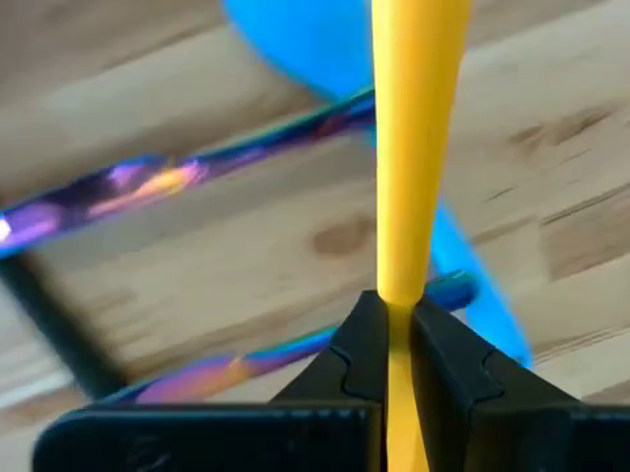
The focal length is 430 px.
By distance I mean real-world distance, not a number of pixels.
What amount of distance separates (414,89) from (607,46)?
0.606ft

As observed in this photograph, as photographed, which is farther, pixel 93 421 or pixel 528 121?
pixel 528 121

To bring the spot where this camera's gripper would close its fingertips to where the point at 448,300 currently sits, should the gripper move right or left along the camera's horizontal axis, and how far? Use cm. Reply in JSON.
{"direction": "right", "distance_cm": 4.6}

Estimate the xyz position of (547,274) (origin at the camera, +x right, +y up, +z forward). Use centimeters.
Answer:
(13.0, -2.2, 22.6)

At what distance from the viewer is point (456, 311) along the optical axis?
0.709 feet

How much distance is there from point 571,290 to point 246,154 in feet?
0.633

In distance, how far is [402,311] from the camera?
91 millimetres

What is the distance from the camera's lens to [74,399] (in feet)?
0.787

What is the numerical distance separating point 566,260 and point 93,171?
244 mm

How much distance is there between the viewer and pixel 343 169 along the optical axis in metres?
0.205

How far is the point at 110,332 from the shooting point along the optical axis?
0.747 feet

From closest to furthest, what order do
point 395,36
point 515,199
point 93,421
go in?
point 93,421, point 395,36, point 515,199

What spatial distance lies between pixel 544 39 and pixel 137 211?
20.7 cm

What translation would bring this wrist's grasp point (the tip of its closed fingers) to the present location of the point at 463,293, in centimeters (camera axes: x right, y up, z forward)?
(5.5, -0.8, 9.9)

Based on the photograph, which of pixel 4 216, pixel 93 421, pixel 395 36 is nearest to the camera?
pixel 93 421

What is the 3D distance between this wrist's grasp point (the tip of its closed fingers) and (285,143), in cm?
10.4

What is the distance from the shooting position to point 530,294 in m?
0.229

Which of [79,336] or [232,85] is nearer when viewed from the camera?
[232,85]

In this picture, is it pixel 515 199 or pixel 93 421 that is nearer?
pixel 93 421

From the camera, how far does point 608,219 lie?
0.217 meters

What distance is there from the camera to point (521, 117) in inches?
7.82

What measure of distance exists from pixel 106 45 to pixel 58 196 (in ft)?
0.217

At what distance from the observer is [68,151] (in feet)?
0.653

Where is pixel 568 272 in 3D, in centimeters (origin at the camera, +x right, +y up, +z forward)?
(14.3, -2.0, 22.6)

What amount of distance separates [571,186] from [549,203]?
14 millimetres

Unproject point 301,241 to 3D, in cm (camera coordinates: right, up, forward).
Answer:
(-0.6, -0.3, 21.6)

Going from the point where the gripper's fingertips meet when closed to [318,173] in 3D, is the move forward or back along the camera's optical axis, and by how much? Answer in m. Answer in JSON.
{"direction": "forward", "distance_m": 0.097}
